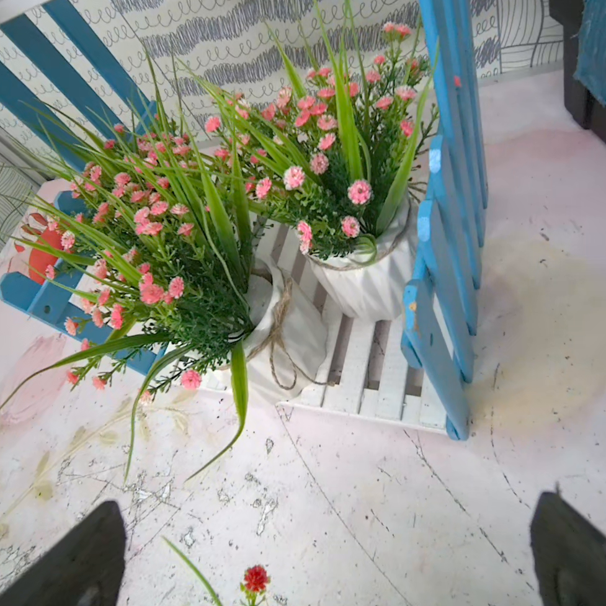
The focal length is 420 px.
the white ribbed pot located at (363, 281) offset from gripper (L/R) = 26mm to the right
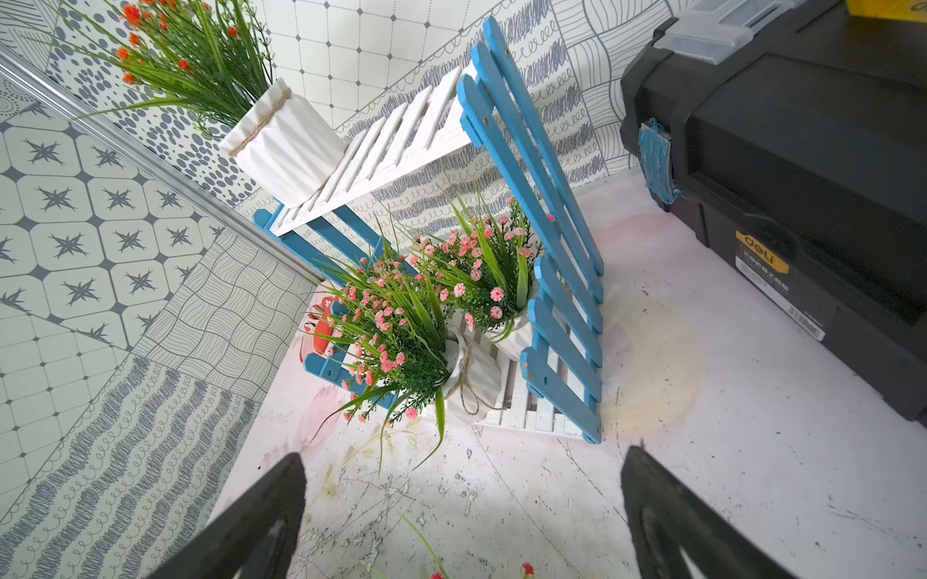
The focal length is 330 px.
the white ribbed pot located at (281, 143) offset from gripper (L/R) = 161mm to the left
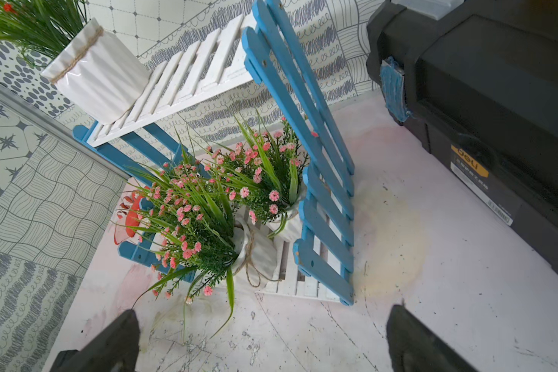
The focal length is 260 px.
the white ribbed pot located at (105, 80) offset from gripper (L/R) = 173mm to the left
